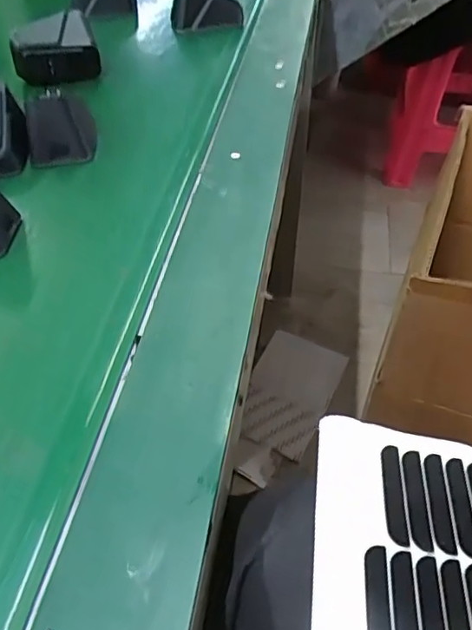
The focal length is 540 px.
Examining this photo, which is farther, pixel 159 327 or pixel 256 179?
pixel 256 179

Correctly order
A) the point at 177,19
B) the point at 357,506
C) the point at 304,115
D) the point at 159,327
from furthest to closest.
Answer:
the point at 304,115
the point at 177,19
the point at 159,327
the point at 357,506

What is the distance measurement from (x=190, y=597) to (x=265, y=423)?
89.2cm

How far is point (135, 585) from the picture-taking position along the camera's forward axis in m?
0.183

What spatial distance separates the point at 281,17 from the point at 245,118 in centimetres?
21.8

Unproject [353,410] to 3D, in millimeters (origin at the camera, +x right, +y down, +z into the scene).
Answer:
(272, 221, 1252)

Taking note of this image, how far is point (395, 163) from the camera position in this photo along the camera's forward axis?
1807 mm

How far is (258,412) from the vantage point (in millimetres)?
1085

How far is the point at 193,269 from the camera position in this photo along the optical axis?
297 mm

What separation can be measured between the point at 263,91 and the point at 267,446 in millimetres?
729

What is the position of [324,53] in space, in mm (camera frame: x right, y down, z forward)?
(138, -405, 861)

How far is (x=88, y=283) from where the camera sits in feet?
0.996

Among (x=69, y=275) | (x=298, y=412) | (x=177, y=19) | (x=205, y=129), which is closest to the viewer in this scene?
(x=69, y=275)

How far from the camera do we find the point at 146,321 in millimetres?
276

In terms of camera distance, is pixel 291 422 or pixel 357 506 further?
pixel 291 422

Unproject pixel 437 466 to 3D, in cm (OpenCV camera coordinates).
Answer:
(7.8, 5.9, 21.0)

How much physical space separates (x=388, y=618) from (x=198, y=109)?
0.367 meters

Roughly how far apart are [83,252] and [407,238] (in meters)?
1.276

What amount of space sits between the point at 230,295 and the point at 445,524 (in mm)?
145

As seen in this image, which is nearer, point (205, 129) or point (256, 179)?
point (256, 179)

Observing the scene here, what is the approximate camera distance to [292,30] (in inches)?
20.67

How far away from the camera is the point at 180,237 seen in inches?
12.39

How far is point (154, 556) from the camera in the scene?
0.190 m
